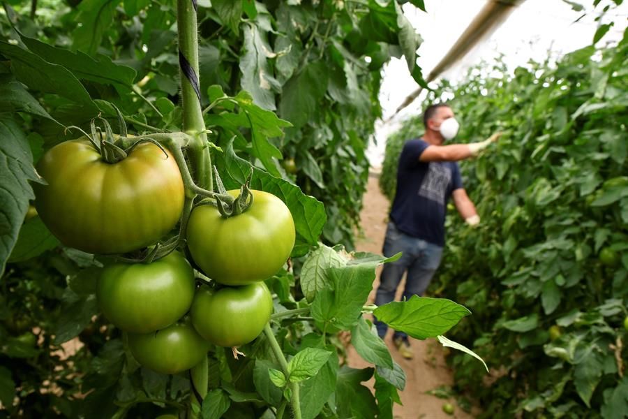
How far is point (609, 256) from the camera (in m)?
1.829
